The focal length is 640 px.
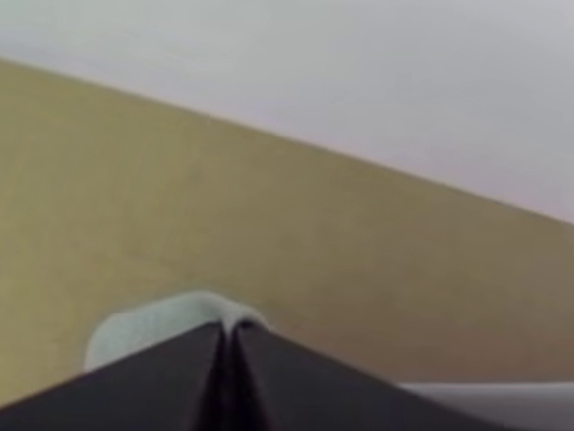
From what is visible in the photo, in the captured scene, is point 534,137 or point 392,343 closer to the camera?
point 392,343

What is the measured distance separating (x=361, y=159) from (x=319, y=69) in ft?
0.262

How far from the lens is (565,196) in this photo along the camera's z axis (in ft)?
1.685

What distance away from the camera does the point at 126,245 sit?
12.43 inches

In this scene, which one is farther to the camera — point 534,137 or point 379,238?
point 534,137

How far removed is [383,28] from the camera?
1.315 ft

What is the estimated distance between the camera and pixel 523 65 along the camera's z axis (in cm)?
42.7

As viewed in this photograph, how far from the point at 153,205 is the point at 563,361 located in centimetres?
27.7

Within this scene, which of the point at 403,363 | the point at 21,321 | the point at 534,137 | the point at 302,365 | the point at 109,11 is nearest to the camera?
the point at 302,365

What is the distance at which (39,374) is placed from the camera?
24.8cm

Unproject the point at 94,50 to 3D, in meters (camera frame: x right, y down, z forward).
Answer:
(-0.125, -0.107, 0.393)

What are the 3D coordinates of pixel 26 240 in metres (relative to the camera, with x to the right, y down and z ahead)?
(-0.126, 0.013, 0.293)

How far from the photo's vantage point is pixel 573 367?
1.251 feet

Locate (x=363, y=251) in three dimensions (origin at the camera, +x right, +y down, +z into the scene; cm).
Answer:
(4.6, 2.2, 38.4)

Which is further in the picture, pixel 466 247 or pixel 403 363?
pixel 466 247

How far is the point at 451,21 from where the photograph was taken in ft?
1.314

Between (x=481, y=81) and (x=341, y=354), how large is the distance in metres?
0.229

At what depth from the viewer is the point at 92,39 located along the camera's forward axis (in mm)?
388

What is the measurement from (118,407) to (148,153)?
12.71 inches

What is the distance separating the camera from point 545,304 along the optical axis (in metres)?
0.418

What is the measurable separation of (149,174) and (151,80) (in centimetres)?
8.6

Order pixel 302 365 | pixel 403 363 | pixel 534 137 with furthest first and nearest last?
pixel 534 137, pixel 403 363, pixel 302 365

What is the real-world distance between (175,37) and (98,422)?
367 millimetres
